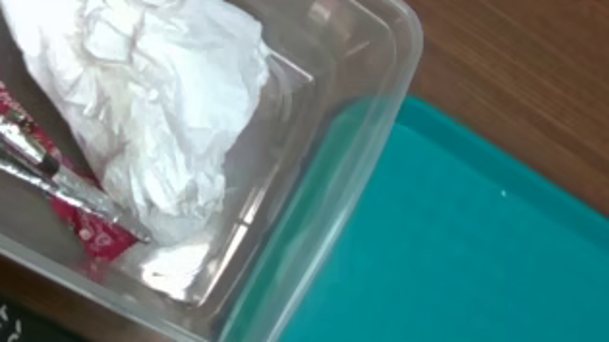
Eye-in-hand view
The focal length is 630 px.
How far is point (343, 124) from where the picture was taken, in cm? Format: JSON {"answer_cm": 36.5}
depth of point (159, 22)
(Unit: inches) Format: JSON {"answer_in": 12.9}
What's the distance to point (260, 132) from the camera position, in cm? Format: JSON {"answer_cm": 38.0}
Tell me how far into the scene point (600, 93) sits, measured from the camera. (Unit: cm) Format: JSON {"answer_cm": 47.4}
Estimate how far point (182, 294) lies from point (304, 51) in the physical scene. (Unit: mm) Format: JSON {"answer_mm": 160}
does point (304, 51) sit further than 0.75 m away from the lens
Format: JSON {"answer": false}
